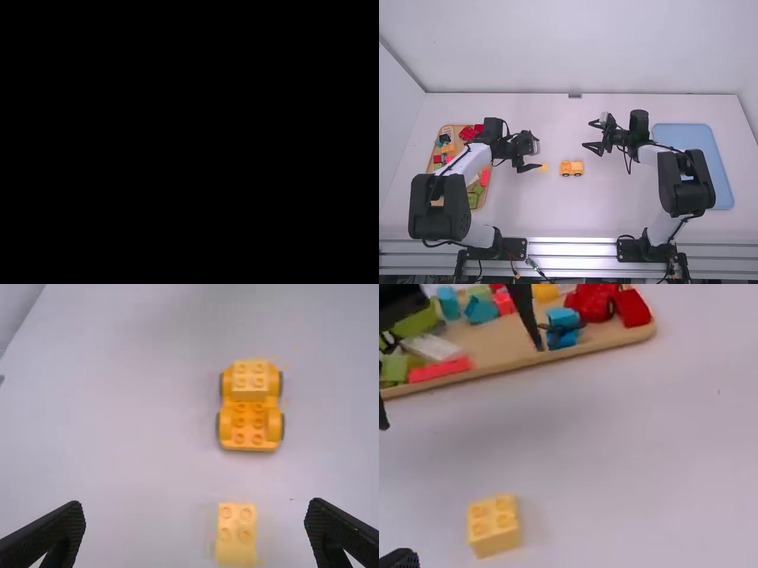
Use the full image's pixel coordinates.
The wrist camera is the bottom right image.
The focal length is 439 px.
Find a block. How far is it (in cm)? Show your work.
Position in the image: (494, 525)
Opposite edges: (490, 497), (497, 553)
Size in the image = √((497 - 490)² + (553 - 497)²) = 56 px
Real size ≈ 4.0 cm
Distance = focal length × real size / size in the image = 439 × 4.0 / 56 = 31.4 cm
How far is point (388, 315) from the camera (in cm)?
27.0
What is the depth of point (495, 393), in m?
0.461
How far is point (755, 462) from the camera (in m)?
0.343
